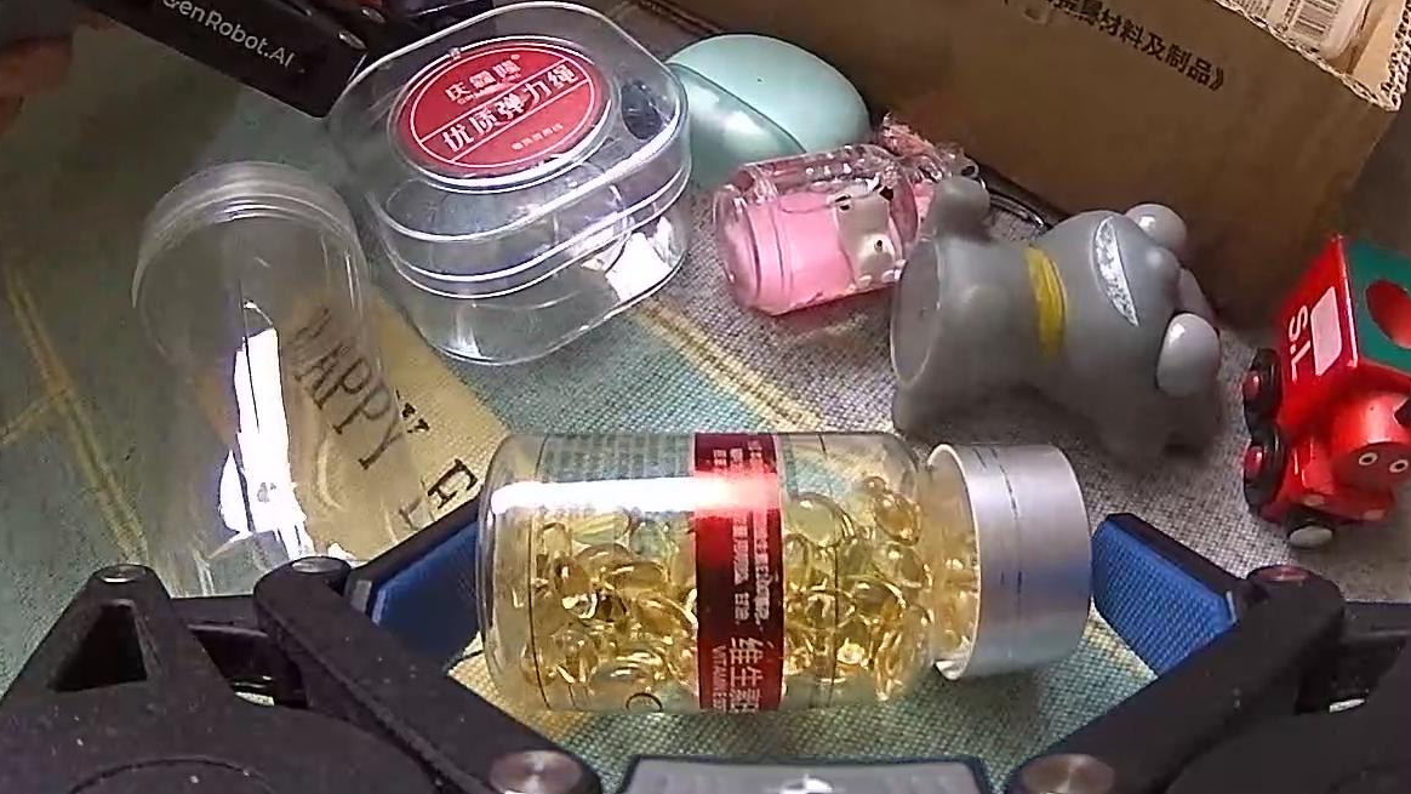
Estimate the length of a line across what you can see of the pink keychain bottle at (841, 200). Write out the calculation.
Actual size ~ 3.2 cm
Edge pixels: (826, 152), (871, 291)
Size in the image = sqrt((871 - 826)**2 + (291 - 152)**2) = 146 px
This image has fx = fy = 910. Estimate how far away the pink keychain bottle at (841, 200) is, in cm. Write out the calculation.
Distance from the camera = focal length * actual size / size in the image = 910 * 3.2 / 146 = 19.9 cm
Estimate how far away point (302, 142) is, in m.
0.230
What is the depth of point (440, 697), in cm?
6.6
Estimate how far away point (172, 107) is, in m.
0.235
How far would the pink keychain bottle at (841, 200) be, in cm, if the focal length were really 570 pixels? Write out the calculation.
Distance from the camera = focal length * actual size / size in the image = 570 * 3.2 / 146 = 12.5 cm
